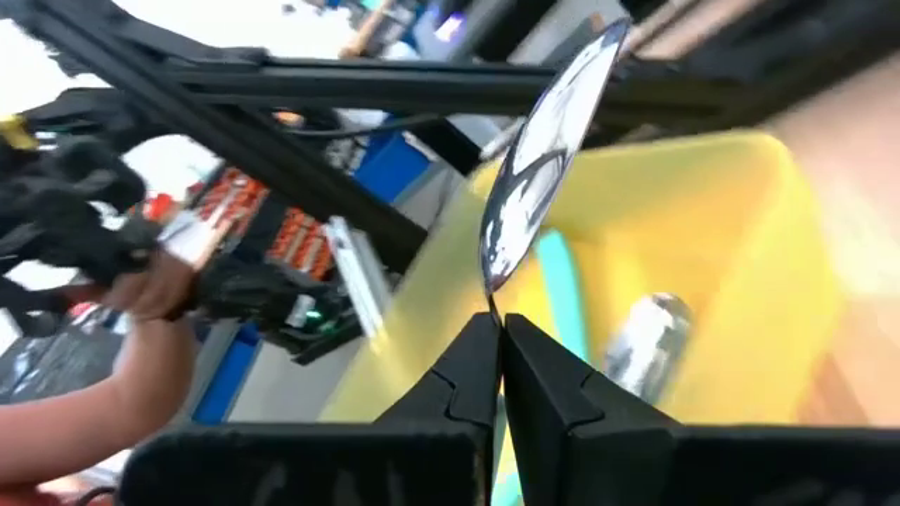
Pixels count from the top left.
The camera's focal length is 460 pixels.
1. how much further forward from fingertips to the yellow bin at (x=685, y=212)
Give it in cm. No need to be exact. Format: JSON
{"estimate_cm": 8}
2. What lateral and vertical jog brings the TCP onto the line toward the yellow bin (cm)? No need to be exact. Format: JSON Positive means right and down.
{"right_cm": 8, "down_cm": -1}
